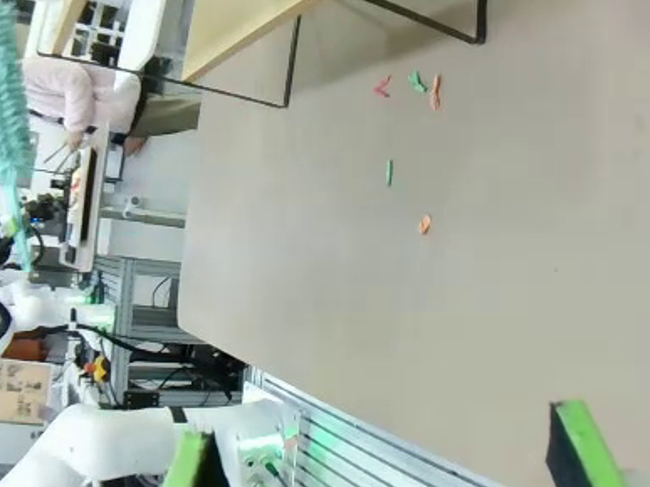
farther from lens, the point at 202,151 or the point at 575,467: The point at 202,151
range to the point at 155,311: 2806 millimeters
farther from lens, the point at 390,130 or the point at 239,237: The point at 239,237
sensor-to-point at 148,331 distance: 2473 millimeters
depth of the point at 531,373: 441 millimeters
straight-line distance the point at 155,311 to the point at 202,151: 1796 millimeters
